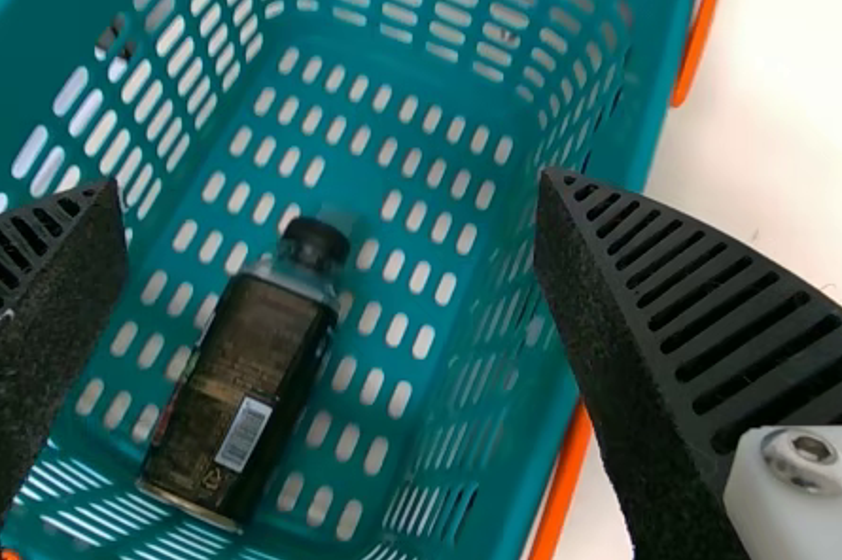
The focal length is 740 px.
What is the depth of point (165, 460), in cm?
34.8
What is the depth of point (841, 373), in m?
0.084
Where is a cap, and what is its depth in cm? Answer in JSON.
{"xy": [313, 243], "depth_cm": 40.8}
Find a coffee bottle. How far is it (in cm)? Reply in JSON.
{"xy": [237, 386], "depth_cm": 36.0}
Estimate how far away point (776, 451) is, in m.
0.068
